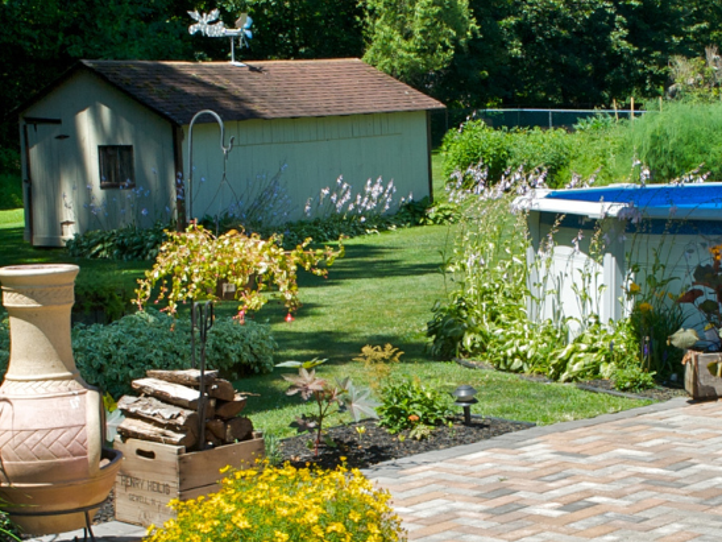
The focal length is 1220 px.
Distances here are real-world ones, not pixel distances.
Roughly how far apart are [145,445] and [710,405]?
343cm

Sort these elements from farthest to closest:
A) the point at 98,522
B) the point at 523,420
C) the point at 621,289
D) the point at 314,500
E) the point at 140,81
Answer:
the point at 140,81 → the point at 621,289 → the point at 523,420 → the point at 98,522 → the point at 314,500

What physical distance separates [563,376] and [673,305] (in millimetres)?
879

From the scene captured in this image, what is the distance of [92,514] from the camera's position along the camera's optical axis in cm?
516

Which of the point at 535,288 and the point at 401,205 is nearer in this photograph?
the point at 535,288

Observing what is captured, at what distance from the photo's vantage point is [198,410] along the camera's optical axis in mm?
5007

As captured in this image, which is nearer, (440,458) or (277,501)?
(277,501)

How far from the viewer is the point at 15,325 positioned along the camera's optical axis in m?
4.49

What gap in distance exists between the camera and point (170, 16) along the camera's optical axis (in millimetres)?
34120

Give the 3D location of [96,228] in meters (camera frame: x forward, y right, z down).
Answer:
(18.21, -3.85, -0.62)

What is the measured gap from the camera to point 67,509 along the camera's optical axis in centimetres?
440

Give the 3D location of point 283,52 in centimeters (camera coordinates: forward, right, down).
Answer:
(3796, -237, -677)

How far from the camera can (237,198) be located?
18180 mm

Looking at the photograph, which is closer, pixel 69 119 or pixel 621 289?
pixel 621 289

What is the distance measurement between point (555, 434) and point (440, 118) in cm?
3044

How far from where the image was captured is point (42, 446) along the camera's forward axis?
434 cm

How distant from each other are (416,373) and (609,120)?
1695cm

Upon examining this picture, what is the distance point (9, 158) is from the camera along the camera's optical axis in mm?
29867

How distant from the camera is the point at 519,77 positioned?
4134 cm

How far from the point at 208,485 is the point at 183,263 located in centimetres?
93

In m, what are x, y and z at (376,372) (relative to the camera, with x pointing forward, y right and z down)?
(6.54, 0.08, 0.54)

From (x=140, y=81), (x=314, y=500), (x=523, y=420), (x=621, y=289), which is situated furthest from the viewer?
(x=140, y=81)

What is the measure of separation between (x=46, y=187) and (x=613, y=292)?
12603mm
